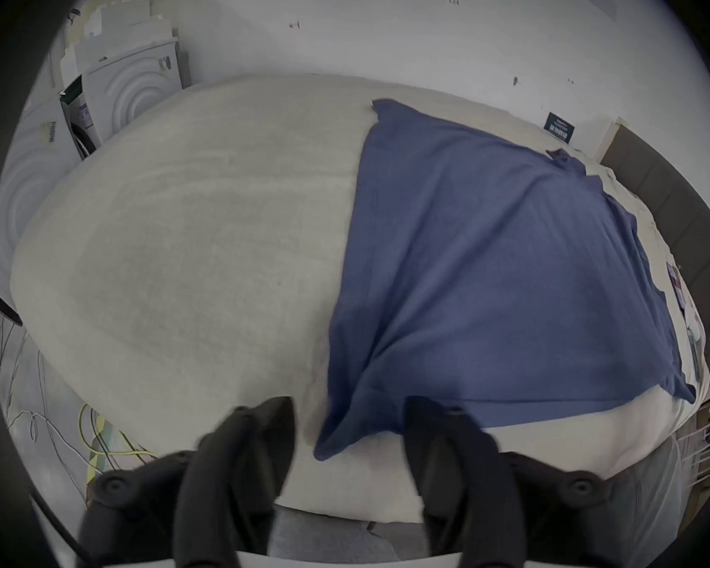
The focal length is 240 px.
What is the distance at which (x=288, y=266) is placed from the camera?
16.2 centimetres

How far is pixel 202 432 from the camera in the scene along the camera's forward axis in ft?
0.320

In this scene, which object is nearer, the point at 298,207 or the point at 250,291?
the point at 250,291

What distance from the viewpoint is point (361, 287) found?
156 mm

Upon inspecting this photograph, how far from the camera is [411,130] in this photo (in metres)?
0.314

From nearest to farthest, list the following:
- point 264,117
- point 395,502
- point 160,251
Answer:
1. point 395,502
2. point 160,251
3. point 264,117

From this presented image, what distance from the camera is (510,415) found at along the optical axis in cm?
12.3

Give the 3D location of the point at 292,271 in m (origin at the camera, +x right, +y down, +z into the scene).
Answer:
(-0.042, -0.009, 0.161)

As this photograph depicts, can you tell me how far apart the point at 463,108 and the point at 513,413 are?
787 millimetres

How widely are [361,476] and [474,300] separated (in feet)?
0.456

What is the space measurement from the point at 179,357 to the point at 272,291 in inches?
2.96

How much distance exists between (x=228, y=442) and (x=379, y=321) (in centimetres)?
10.7

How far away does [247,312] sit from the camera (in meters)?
0.141

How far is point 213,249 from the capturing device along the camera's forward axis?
166 millimetres

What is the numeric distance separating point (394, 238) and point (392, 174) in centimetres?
9.8

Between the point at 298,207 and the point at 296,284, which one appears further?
the point at 298,207

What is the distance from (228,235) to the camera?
0.175 m

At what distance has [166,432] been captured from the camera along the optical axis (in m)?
0.092

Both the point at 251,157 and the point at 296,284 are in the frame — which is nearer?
the point at 296,284

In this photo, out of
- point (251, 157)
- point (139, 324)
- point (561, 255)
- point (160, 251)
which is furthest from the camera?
point (251, 157)

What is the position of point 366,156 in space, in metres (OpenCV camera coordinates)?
(0.013, -0.149, 0.256)

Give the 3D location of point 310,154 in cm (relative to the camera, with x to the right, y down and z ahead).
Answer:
(-5.2, -15.5, 25.7)

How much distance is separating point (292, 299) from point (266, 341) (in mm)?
32
